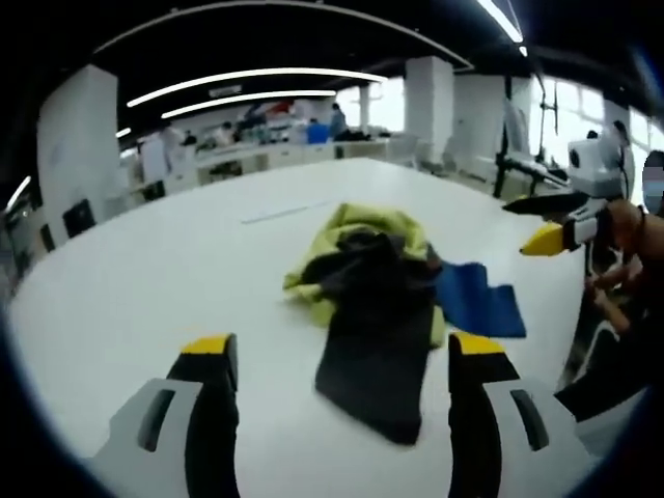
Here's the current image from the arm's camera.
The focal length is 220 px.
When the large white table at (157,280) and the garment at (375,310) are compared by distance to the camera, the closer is the garment.
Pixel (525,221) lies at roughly 0.43 metres from the camera.
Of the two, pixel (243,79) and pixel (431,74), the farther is pixel (243,79).
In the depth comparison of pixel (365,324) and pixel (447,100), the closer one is pixel (365,324).
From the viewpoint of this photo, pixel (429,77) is 3.02 metres away.
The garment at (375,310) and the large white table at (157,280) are 0.35 metres apart.
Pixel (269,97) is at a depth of 5.04 metres.
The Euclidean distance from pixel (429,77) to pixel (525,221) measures 4.19 metres.
